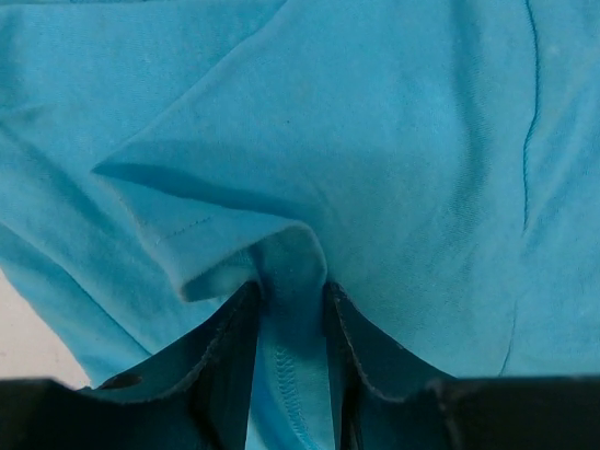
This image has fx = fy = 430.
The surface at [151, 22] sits 5.4 in from the camera.
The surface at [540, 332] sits 6.3 in from the camera.
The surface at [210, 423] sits 2.9 in from the camera.
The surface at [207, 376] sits 3.0 in from the camera.
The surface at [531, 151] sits 5.4 in from the camera.
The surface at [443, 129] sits 5.4 in from the camera.
